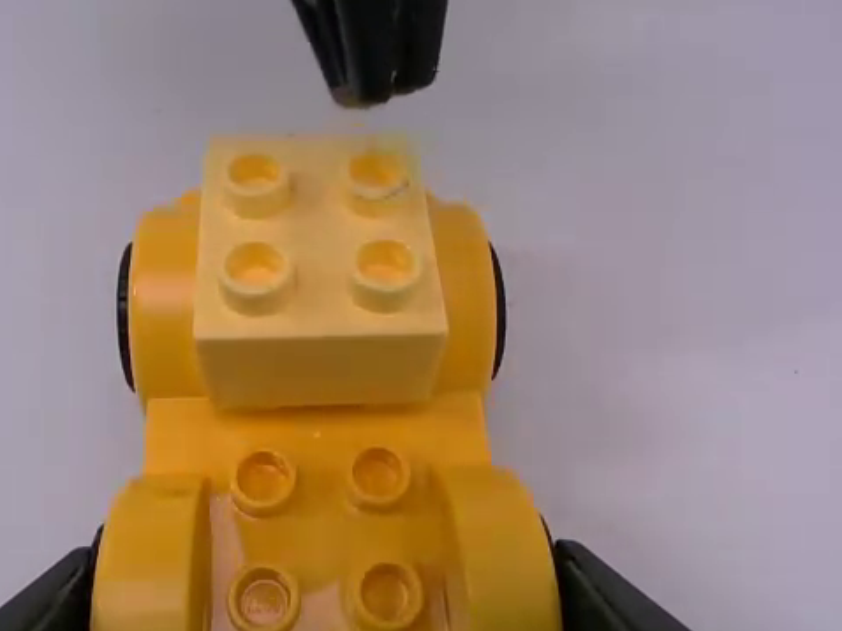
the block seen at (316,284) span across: 3.1 cm
